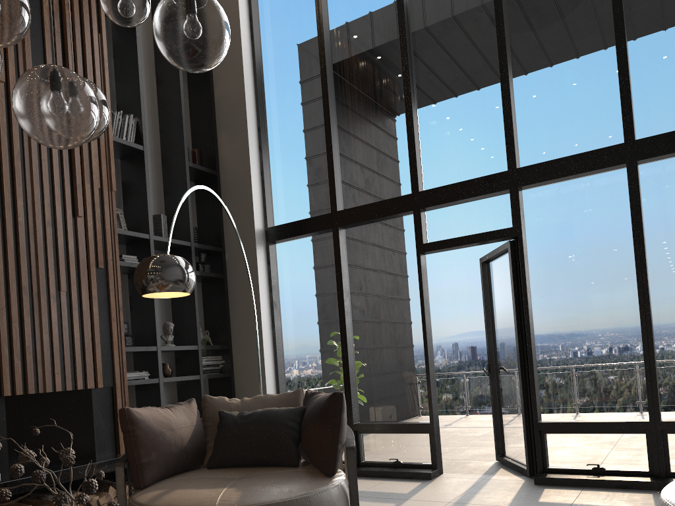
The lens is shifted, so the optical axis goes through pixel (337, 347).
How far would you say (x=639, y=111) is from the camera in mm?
4285

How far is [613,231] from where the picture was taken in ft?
14.4

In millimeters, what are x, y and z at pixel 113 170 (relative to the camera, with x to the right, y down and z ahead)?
(-1851, -1461, 4773)

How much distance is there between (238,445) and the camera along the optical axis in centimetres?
383

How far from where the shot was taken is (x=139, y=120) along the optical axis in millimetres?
5307

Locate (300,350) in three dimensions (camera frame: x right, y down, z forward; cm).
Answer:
(-38, 4, 594)

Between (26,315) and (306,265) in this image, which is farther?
(306,265)

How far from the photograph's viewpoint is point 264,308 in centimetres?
591

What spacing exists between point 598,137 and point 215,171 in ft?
12.1

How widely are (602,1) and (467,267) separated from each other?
18711 millimetres

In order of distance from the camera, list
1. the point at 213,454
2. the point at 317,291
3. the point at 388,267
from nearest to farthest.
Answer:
the point at 213,454
the point at 388,267
the point at 317,291

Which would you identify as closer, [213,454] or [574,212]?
[213,454]

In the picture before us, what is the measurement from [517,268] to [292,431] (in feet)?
7.74

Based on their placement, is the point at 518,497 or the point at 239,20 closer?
the point at 518,497

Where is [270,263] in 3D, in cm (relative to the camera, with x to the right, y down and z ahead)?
(-70, -87, 600)

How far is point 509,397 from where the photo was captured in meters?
5.19

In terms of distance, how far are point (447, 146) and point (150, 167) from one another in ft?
9.57

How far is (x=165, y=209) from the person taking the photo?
5.87m

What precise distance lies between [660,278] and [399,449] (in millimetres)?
2561

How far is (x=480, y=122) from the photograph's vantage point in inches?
193

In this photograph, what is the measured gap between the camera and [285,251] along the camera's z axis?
6.02 meters

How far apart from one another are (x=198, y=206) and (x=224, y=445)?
3.32m

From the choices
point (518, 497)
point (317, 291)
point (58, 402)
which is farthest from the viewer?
point (317, 291)
